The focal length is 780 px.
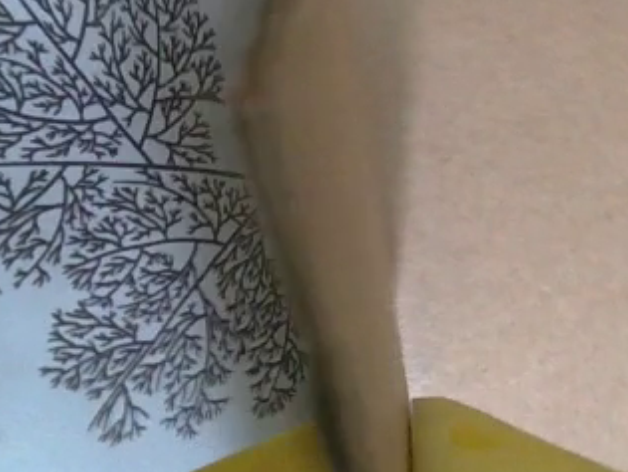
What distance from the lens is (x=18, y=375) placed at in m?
0.113

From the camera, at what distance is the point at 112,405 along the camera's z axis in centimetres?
12.2

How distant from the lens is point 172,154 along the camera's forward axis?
12.2 centimetres

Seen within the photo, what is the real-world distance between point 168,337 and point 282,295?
0.84 inches

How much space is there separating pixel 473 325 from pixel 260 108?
2.09 inches

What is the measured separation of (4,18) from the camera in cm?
10.6

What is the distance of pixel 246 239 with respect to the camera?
0.432 feet

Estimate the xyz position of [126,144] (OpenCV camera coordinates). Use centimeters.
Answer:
(-2.8, -1.4, 11.8)

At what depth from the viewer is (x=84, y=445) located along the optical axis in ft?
0.393

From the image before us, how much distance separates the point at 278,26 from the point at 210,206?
0.103ft

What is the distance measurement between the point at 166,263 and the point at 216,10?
0.041 m

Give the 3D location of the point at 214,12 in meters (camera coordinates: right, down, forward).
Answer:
(-0.016, -0.036, 0.123)

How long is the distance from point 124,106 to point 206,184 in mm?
18

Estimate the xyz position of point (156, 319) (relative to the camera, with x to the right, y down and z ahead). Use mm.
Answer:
(-24, 13, 124)

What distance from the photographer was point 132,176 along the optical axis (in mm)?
119

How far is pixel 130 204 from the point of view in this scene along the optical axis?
119 mm

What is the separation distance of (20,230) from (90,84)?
2.3 cm

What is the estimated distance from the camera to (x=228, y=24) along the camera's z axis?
0.125m
